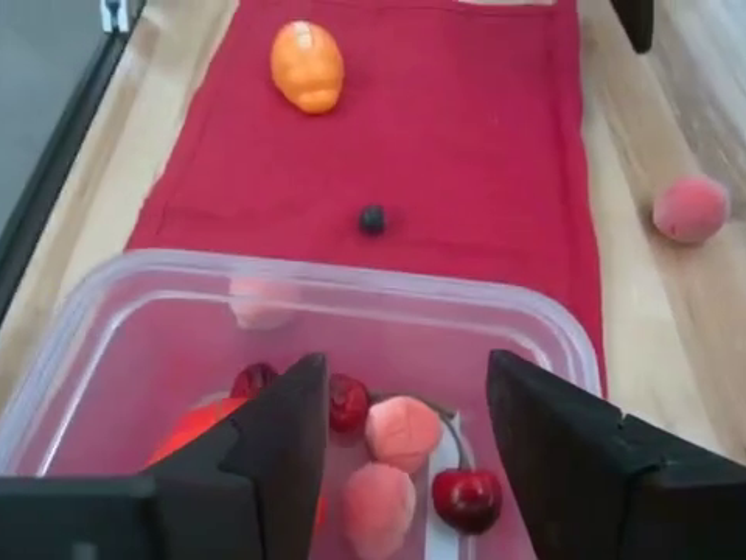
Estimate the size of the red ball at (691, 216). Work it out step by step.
Actual size ≈ 3.2 cm
Endpoints: (691, 178), (691, 243)
Size in the image = 243 - 178 = 65 px
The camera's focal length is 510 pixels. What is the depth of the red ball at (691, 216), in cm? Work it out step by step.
Depth = focal length × actual size / size in the image = 510 × 3.2 / 65 = 25.1 cm
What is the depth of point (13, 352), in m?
0.230
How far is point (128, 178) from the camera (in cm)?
28.8
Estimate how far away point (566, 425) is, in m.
0.072
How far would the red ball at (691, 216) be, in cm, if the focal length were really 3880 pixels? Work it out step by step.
Depth = focal length × actual size / size in the image = 3880 × 3.2 / 65 = 191.0 cm
